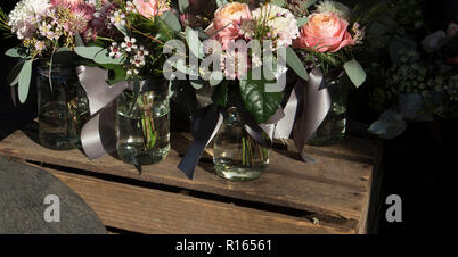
- From where this photo was taken, how far away is the glass jar vase at (144,123)? In cm, please.
- around 127 centimetres
- Any idea how far the glass jar vase at (144,123) is from the grey satin ribbon at (211,129)? In cm, please.
- around 9 centimetres
- Next, the distance between the spot at pixel (288,116) and the wooden crate at (214,196). In cm, please.
- around 15 centimetres
- what is distance of the weathered wood plank at (270,189) to the camera
In cm, please.
- around 123 centimetres
- Quick one: depth of the grey satin ribbon at (211,129)? In cm, please.
- around 124 centimetres
- distance from the spot at pixel (420,107) to the weathered wood plank at (270,189)? In cm, please.
- around 29 centimetres
